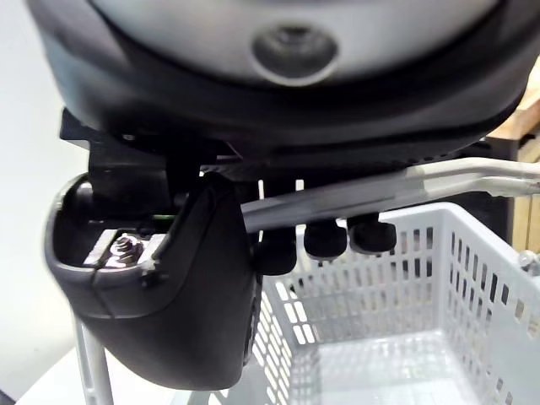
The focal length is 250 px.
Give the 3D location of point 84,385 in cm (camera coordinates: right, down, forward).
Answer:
(-10.5, 9.8, 13.8)

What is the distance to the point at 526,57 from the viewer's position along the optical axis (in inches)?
1.82

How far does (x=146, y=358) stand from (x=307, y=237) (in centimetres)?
7.1

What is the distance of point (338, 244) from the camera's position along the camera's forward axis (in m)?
0.112

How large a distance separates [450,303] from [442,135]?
33.1cm

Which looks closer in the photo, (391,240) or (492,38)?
(492,38)

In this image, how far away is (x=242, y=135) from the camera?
0.055 metres

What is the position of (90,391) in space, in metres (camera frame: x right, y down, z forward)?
(-0.101, 0.101, 0.138)

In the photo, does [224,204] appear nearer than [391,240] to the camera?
Yes

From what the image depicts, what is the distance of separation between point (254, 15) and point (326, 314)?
38.6 centimetres

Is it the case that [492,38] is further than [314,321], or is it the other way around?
[314,321]

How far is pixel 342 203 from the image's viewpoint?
3.76 inches

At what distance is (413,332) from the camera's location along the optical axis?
13.77 inches

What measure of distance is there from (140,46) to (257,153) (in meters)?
0.031

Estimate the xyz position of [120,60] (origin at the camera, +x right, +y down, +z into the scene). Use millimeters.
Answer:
(-26, -25, 43)

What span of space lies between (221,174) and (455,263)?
1.037 ft

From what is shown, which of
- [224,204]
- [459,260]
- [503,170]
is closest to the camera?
[224,204]

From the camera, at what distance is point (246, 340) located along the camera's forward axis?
94mm

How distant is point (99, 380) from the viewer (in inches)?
5.37

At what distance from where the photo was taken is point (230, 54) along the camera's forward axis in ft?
0.141

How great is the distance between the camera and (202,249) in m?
0.064

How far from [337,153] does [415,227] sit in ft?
0.958

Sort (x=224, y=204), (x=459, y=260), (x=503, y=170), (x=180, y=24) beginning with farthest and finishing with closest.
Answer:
1. (x=459, y=260)
2. (x=503, y=170)
3. (x=224, y=204)
4. (x=180, y=24)
